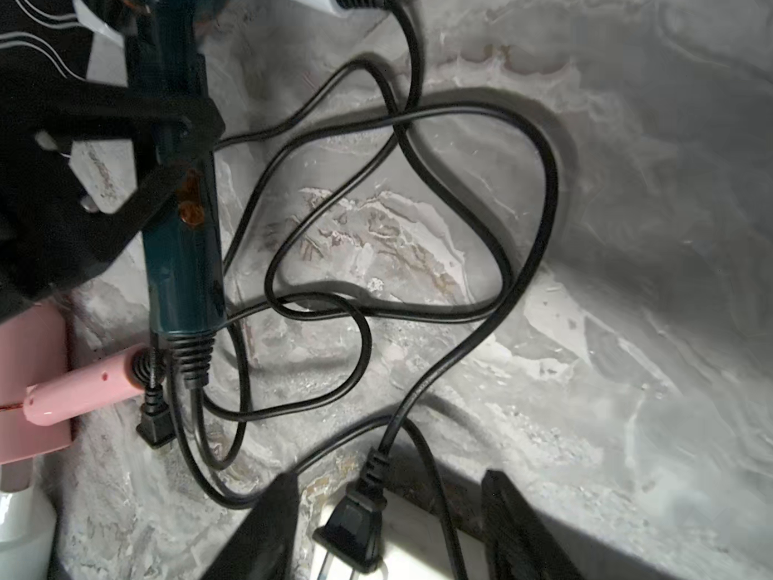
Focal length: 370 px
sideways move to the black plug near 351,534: Left: 1.4cm.
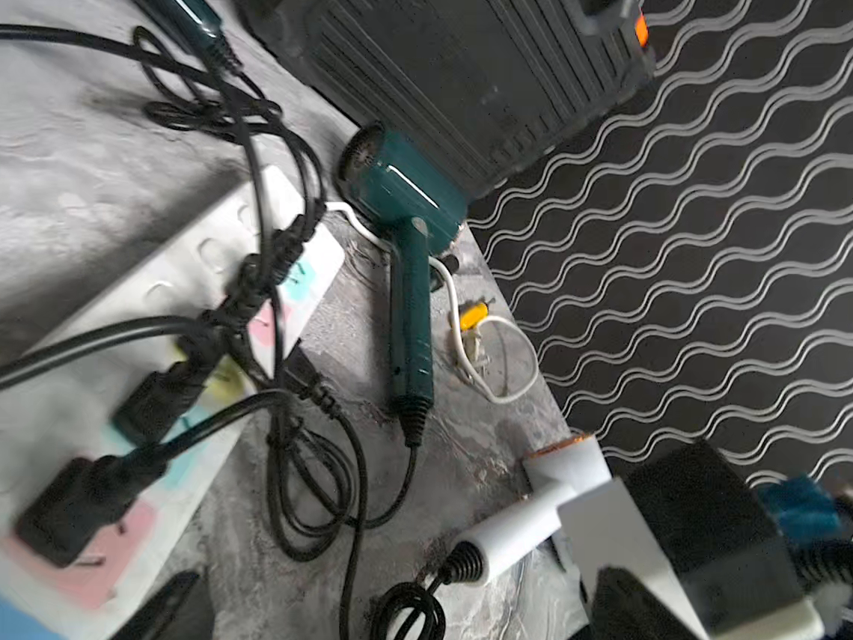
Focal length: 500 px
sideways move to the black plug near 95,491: Left: 8.9cm.
